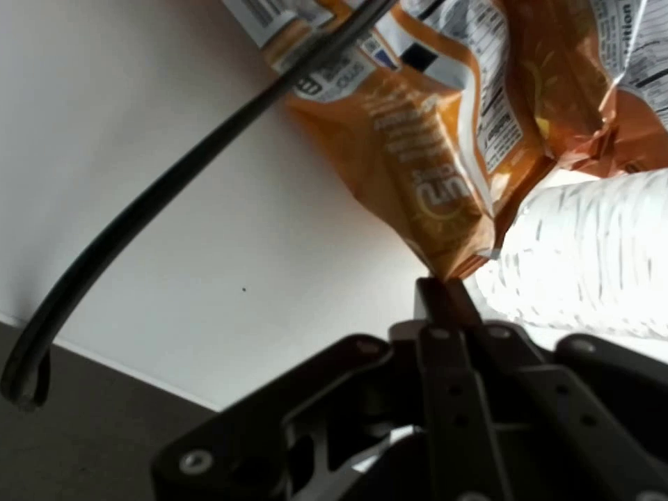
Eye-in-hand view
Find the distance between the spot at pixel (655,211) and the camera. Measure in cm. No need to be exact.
17 centimetres
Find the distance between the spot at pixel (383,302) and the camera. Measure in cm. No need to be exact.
21 centimetres
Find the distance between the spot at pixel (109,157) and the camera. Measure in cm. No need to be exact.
16 centimetres
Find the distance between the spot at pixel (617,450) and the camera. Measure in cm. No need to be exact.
8 centimetres
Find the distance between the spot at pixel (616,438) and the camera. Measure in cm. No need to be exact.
8 centimetres
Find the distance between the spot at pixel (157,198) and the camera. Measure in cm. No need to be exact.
14 centimetres
